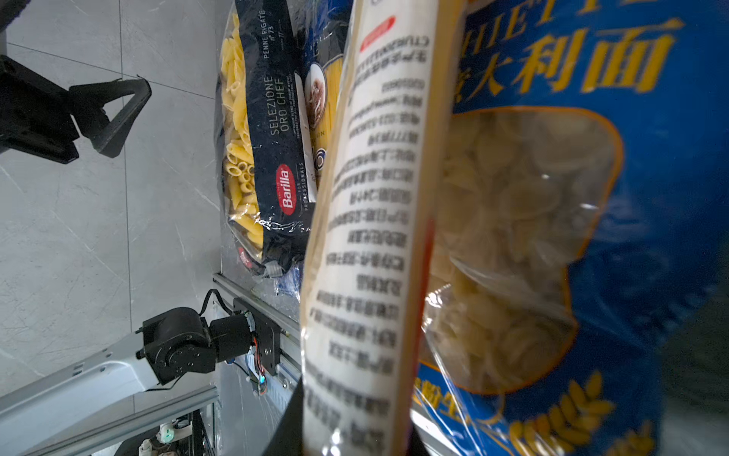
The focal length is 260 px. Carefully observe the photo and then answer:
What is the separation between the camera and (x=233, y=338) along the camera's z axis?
407 millimetres

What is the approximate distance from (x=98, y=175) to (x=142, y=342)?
419 mm

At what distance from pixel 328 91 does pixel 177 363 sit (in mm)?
372

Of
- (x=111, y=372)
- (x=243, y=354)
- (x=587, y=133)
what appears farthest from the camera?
(x=243, y=354)

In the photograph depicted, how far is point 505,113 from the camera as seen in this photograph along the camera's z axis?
90mm

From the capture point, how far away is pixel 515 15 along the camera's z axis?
88 mm

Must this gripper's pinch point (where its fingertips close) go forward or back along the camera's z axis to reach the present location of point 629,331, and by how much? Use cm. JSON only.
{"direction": "back", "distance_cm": 2.1}

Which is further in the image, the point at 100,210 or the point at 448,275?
the point at 100,210

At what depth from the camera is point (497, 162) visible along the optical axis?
94mm

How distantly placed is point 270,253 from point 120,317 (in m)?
0.60

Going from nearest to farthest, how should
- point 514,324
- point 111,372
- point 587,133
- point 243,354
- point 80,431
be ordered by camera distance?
point 587,133
point 514,324
point 111,372
point 243,354
point 80,431

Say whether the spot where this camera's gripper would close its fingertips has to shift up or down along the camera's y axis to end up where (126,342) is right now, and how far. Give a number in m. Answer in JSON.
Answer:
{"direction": "down", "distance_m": 0.090}

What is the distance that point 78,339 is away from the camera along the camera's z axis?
1.743ft

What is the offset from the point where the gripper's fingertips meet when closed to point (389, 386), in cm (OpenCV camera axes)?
(1.0, -1.7, -3.6)

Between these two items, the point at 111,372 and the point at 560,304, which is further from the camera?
the point at 111,372

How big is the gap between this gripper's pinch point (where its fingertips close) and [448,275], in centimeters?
6.0

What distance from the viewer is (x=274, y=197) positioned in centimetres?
21.5

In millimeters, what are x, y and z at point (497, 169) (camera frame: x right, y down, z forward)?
(55, -21, 94)

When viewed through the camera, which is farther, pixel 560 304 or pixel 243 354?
pixel 243 354

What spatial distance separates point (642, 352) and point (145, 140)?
0.80 meters

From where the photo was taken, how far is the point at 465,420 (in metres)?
0.11

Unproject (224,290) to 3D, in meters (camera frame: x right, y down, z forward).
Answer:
(-0.290, 0.134, 0.599)

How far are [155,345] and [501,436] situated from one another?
1.276 ft

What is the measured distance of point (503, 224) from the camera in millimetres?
94

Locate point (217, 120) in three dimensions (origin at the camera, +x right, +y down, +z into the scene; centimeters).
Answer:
(-13.0, -10.0, 25.3)

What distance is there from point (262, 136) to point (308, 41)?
99mm

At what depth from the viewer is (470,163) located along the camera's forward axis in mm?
102
